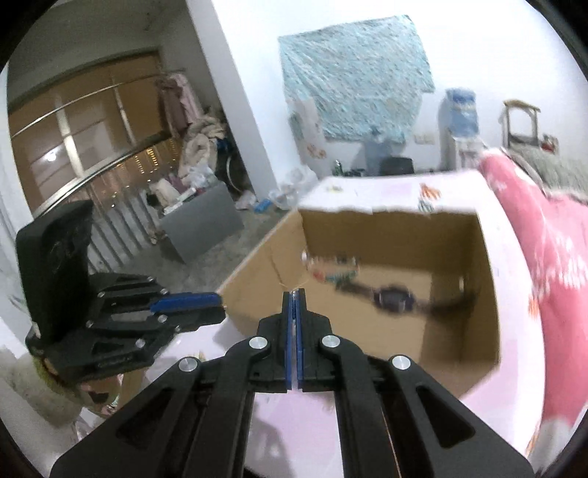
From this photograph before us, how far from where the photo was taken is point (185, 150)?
6.051 ft

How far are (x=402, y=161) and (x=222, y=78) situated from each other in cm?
155.5

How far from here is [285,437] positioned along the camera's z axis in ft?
0.623

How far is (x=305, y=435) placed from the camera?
18.8 cm

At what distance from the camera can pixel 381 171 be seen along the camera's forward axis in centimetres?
155.8

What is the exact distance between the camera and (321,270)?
1.336 feet

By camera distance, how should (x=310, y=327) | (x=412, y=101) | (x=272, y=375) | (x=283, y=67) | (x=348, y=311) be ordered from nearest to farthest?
(x=272, y=375) < (x=310, y=327) < (x=348, y=311) < (x=412, y=101) < (x=283, y=67)

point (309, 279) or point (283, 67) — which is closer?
point (309, 279)

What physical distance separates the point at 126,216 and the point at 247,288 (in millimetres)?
2370

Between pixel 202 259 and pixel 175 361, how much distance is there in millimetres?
1295

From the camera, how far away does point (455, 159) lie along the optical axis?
1328mm

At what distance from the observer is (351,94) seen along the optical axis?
158.1 centimetres

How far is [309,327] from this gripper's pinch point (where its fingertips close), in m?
0.041

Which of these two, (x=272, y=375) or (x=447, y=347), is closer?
(x=272, y=375)

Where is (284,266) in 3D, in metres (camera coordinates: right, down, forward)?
(-0.013, 0.038, 0.369)

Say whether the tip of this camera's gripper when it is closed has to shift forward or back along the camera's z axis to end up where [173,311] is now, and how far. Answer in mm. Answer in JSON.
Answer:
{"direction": "forward", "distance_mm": 21}

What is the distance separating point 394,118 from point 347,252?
1.755 metres

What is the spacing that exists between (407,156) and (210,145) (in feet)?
5.728

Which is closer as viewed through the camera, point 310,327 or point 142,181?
point 310,327

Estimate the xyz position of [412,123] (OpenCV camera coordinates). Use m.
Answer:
(1.016, -1.006, 1.509)

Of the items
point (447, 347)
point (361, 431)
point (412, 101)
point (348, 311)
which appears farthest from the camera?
point (412, 101)

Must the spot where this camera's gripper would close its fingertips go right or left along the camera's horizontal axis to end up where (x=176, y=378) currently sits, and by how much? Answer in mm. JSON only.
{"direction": "left", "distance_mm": 39}

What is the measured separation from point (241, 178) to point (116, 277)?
2111 millimetres

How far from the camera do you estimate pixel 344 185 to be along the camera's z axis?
2.293 ft

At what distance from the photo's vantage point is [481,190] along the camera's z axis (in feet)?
1.387

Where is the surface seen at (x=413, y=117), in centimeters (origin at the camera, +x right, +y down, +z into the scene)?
(100.7, -104.6, 146.9)

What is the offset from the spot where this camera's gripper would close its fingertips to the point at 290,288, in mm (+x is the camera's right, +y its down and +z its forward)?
(-4, 43, 258)
